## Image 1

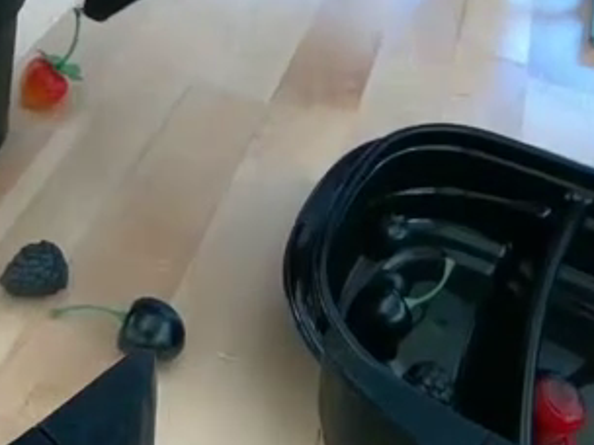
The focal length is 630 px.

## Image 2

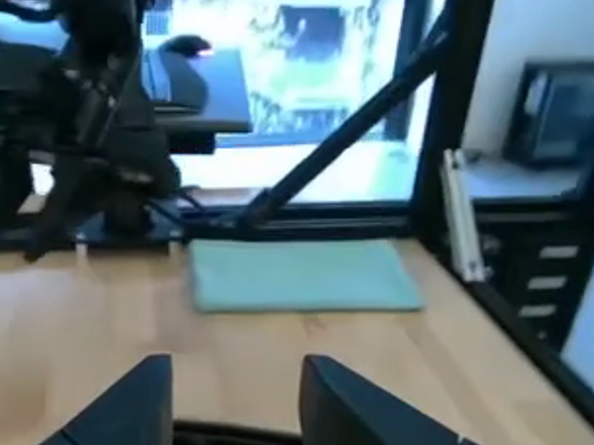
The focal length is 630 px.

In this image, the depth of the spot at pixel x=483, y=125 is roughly 2.734m.
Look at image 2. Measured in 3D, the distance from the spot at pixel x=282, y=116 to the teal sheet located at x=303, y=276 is 2.443m.
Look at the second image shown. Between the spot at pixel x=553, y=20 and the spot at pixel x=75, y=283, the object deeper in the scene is the spot at pixel x=553, y=20.
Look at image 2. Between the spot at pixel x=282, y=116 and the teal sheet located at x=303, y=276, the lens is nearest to the teal sheet located at x=303, y=276.
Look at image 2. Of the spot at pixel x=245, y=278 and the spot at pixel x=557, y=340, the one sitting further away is the spot at pixel x=557, y=340.
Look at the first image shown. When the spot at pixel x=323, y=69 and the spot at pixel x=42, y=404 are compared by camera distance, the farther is the spot at pixel x=323, y=69.
